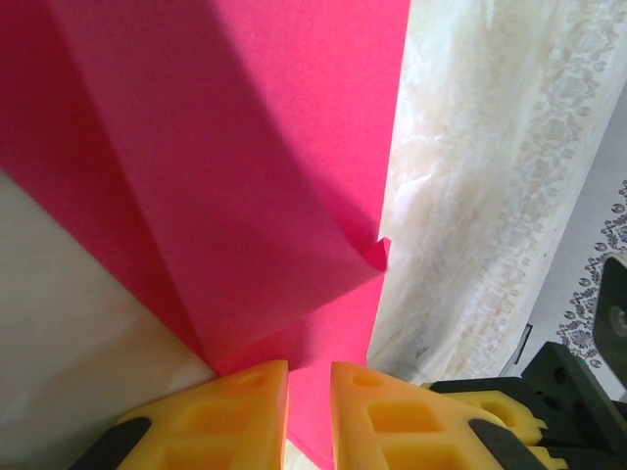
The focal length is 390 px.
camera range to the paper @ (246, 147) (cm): 6.3
